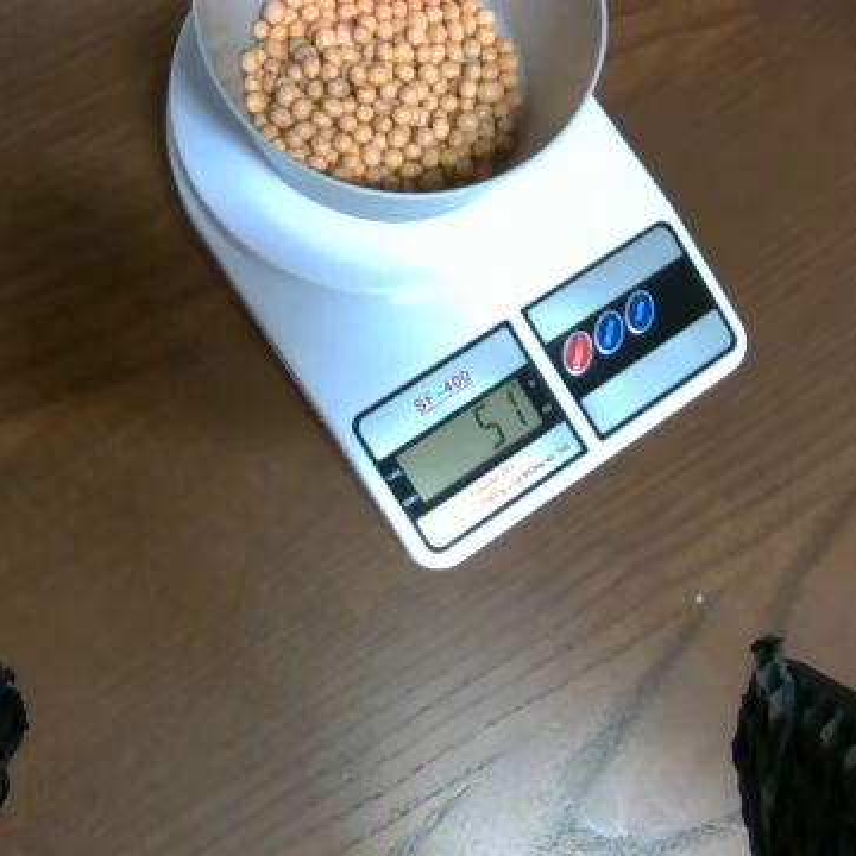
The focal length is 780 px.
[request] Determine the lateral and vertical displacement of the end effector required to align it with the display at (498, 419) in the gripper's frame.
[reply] 4.0 cm right / 4.4 cm down.
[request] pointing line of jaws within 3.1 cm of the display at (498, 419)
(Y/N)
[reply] N.
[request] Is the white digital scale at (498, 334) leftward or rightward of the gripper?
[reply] Right.
